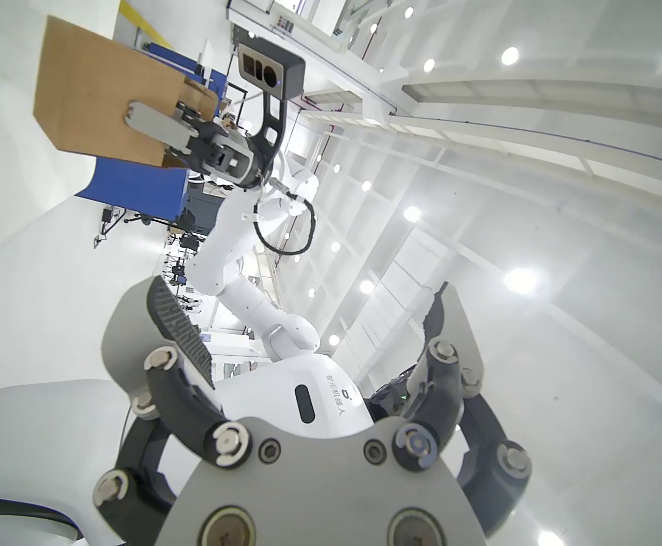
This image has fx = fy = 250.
Comparing how far the spot at 298,360 and the spot at 559,384 are from the camera, the nearer is the spot at 298,360.
From the spot at 546,406 to the spot at 559,384 it is 28.3 cm.
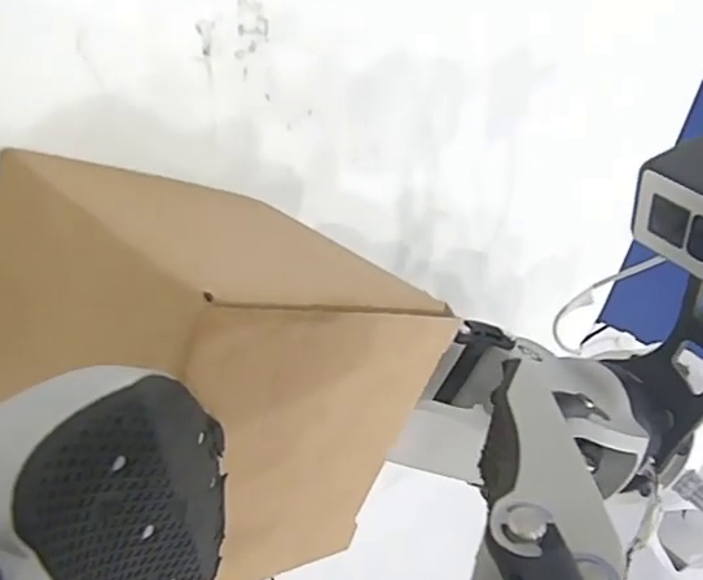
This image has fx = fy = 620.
Comparing how far the spot at 240,114 and the spot at 0,47 are from the camera, the nearer is the spot at 0,47.
From the spot at 184,242 to the spot at 320,30 it is 10.0 cm.
